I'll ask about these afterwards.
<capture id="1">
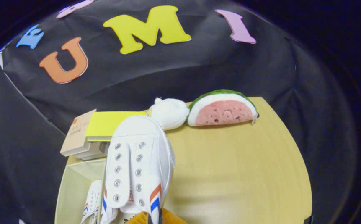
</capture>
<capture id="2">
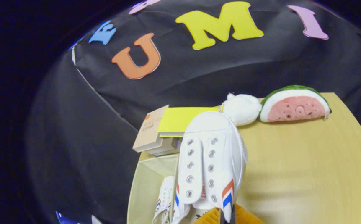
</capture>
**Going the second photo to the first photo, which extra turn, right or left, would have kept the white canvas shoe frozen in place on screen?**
Left.

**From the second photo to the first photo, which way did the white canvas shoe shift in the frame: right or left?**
Left.

